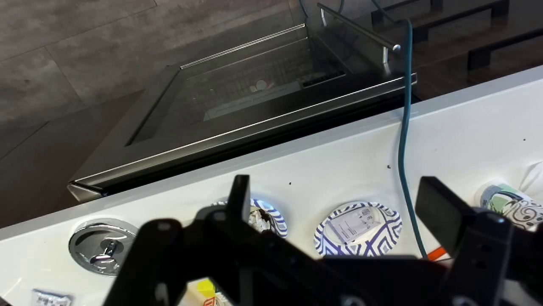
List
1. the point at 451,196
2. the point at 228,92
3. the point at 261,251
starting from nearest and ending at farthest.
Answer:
the point at 261,251 → the point at 451,196 → the point at 228,92

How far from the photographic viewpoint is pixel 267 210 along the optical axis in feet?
1.567

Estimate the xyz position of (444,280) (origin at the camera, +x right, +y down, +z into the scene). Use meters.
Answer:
(0.042, 0.031, 0.077)

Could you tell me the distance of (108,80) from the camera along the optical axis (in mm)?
1249

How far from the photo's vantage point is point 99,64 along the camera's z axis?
1.215 meters

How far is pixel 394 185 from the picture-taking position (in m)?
0.513

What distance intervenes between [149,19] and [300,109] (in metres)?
0.917

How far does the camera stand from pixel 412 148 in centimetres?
47.8

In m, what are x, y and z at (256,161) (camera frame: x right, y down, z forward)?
(-0.028, 0.011, 0.485)

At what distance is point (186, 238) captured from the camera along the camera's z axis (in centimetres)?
11.1

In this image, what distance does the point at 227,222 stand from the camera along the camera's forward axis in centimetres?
11.2

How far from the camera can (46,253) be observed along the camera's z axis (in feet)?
1.791

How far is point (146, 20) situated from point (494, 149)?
1149 mm

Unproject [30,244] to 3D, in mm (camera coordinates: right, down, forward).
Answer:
(-415, 154, 532)

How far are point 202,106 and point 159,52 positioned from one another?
0.650 meters

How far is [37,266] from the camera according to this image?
0.562 m

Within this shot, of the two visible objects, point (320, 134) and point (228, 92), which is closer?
point (320, 134)

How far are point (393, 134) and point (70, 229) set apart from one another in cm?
54.3

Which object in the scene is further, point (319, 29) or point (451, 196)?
point (319, 29)

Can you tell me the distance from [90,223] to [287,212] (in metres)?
0.324

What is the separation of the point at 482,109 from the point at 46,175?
0.906 metres

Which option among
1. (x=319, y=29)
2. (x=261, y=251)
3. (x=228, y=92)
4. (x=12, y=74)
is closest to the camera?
(x=261, y=251)

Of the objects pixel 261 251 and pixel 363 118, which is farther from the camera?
pixel 363 118
